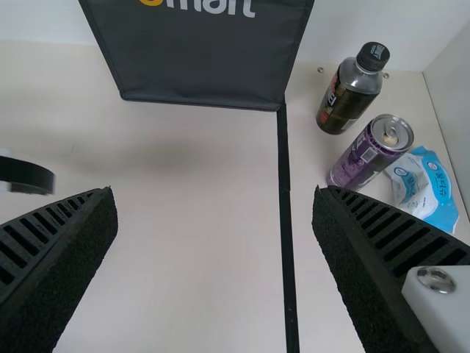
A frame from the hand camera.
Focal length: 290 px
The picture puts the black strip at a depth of 0.481 m.
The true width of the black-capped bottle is 0.072 m.
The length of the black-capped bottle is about 0.167 m.
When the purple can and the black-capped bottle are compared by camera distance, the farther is the black-capped bottle.
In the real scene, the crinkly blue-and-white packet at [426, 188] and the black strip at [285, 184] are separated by 0.206 m, point to point.
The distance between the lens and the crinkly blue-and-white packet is 0.416 m.
